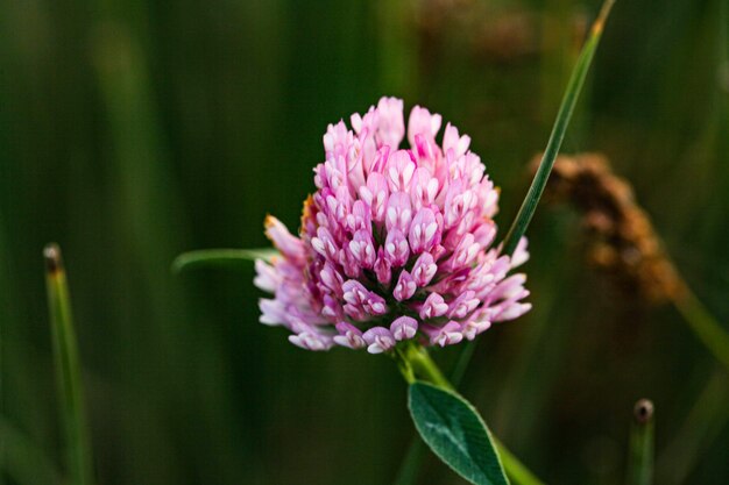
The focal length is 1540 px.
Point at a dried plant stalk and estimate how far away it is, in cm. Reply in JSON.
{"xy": [615, 227], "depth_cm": 18.8}
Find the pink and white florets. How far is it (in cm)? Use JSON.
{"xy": [391, 242], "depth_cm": 14.5}
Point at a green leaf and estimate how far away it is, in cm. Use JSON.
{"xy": [221, 258], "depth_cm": 17.0}
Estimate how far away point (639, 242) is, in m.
0.189
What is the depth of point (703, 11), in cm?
25.0
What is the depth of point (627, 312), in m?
0.242
